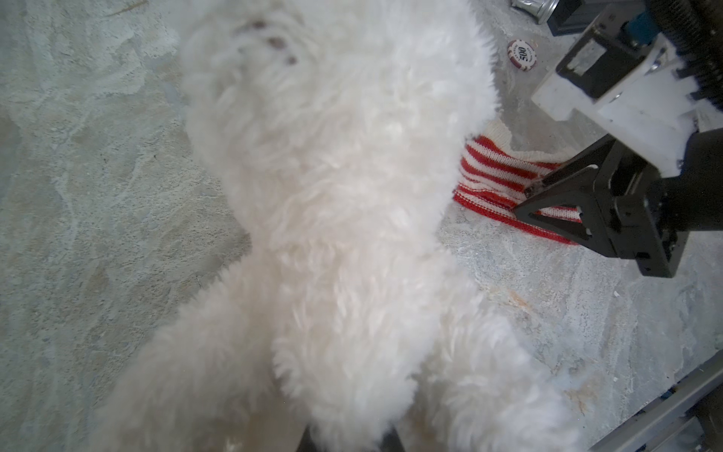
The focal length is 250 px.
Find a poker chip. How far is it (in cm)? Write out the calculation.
Position in the image: (520, 52)
Endpoints: (510, 43), (533, 66)
Apparent span = √((533 − 510)² + (66 − 43)²) = 33 px
Physical span ≈ 4.0 cm
Depth = focal length × physical span ÷ apparent span = 250 × 4.0 ÷ 33 = 30.3 cm
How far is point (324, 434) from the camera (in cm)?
6.2
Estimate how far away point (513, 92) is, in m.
0.30
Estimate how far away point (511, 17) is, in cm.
33.2
